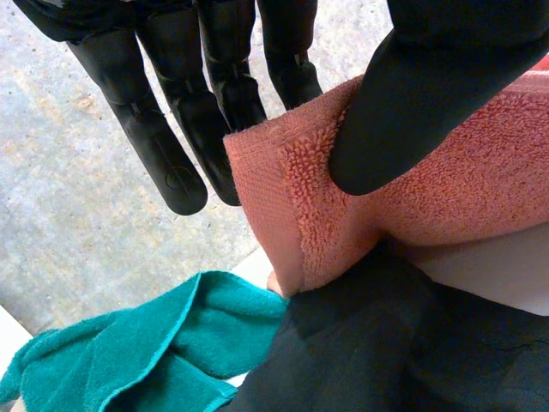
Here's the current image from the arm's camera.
[request] Work out how far the spot at pixel (16, 76) is from the camera's viewpoint. Reply in plain English.
[reply] Around 56.3 centimetres.
[request] How do the spot at pixel (54, 128) and the spot at pixel (367, 29) compare, which is closer to the camera? Reply in plain English.
[reply] That would be the spot at pixel (54, 128).
[request] Which is nearer to us in this shot, the spot at pixel (238, 383) or the spot at pixel (87, 237)? Reply in plain English.
[reply] The spot at pixel (238, 383), by the look of it.
[request] How distant is the spot at pixel (238, 383) from the spot at pixel (367, 29)? Reply in plain English.
[reply] About 74.6 centimetres.
[request] What is the distance between the camera and the spot at pixel (18, 154)? Reply in plain English.
[reply] Estimated at 57.0 centimetres.
